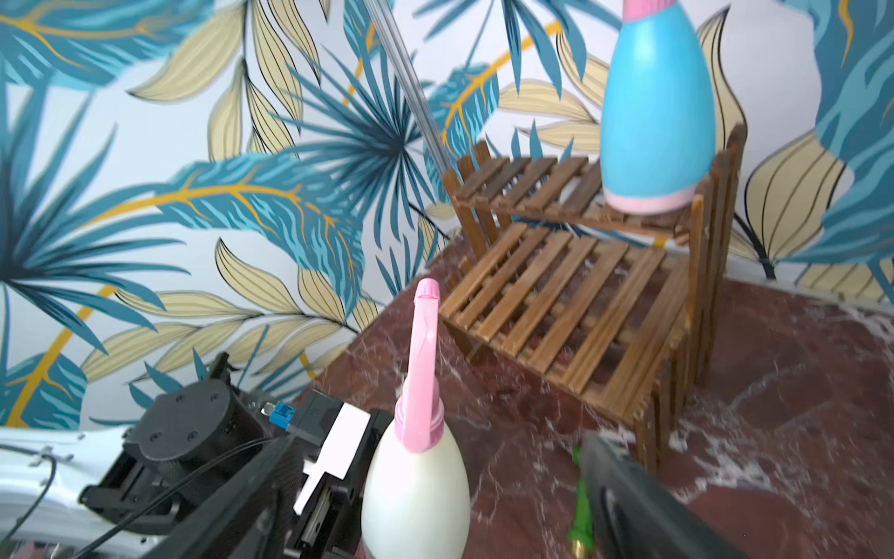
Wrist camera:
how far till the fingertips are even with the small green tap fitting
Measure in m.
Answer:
0.129 m.
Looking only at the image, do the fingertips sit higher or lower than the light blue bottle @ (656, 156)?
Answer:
Lower.
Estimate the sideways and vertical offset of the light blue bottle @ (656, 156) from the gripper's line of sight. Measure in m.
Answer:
0.165 m right and 0.056 m up.
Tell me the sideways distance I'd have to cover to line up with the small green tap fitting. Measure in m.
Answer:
0.155 m right.
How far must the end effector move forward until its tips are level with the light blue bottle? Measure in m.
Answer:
0.193 m.
